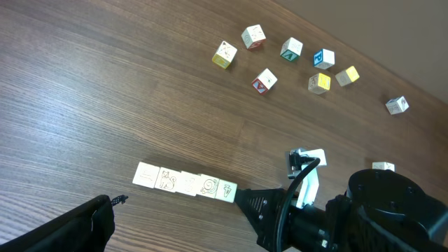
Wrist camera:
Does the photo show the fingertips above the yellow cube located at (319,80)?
no
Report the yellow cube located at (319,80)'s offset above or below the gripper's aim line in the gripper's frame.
4.5 centimetres down
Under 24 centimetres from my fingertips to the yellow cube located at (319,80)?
no
